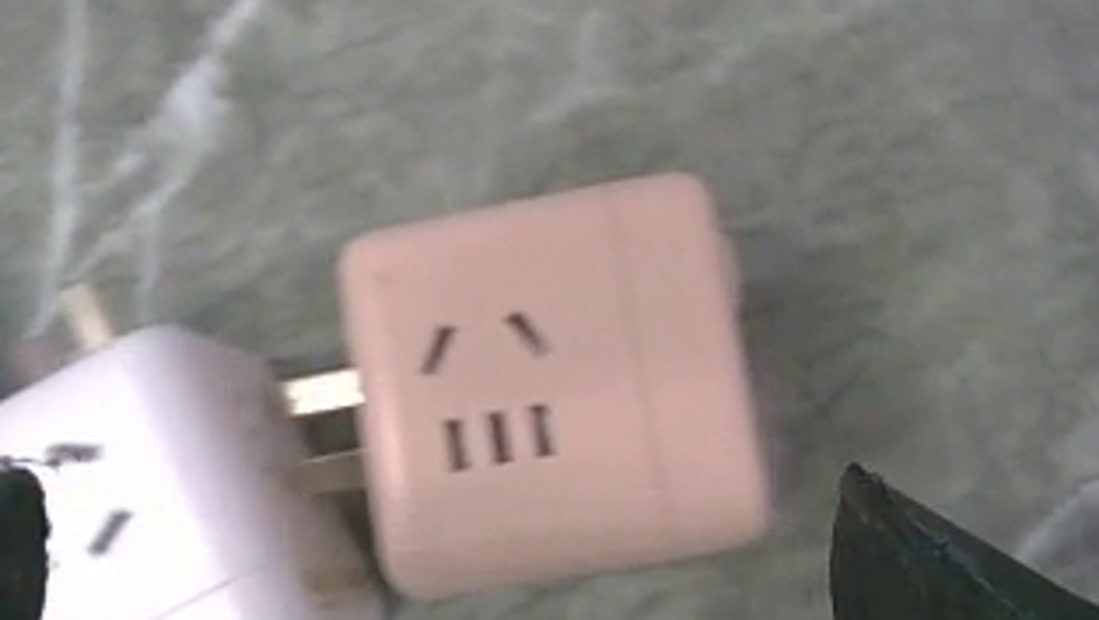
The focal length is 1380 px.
Suppose the white cube adapter at column 145, row 527 and the pink cube adapter at column 551, row 387 swapped spots. In the image, which side of the pink cube adapter at column 551, row 387 would the white cube adapter at column 145, row 527 then be on: right or left? Answer: right
If the robot finishes with the pink cube adapter at column 551, row 387 and moves on to the white cube adapter at column 145, row 527, is its sideways motion in the image to the right or left? Answer: left
